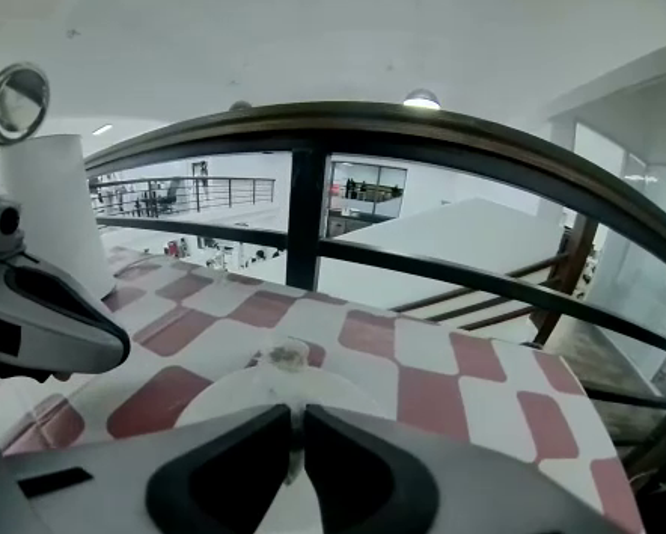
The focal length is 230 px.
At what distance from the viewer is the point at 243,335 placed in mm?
226

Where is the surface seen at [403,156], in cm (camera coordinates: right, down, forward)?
(10.6, -16.5, 32.7)

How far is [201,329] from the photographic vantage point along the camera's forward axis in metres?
0.22

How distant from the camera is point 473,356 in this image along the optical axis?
0.808 ft

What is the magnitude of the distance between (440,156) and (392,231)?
1624mm

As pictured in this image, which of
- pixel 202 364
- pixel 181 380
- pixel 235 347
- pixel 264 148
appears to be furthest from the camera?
pixel 264 148

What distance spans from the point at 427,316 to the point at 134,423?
2067 mm

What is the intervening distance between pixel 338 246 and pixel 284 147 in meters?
0.19

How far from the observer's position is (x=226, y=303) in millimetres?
279

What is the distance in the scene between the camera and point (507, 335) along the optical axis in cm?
169.0

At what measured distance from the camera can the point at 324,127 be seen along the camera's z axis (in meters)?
0.33

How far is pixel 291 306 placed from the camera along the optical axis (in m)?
0.29

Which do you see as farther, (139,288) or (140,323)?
(139,288)

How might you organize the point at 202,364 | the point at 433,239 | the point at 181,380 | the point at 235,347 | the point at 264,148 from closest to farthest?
the point at 181,380 → the point at 202,364 → the point at 235,347 → the point at 264,148 → the point at 433,239

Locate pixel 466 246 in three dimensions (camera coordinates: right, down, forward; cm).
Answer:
(105.6, -17.8, 172.3)

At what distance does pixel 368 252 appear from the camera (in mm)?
394

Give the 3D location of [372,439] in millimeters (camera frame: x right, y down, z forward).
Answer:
(16, 59, 66)

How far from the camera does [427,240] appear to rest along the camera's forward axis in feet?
5.96

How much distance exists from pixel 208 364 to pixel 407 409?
18.4 centimetres

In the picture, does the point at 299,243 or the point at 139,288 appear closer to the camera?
the point at 139,288

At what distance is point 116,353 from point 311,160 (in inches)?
14.37

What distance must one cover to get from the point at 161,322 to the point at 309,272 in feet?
0.87

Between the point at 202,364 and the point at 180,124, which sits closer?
the point at 202,364
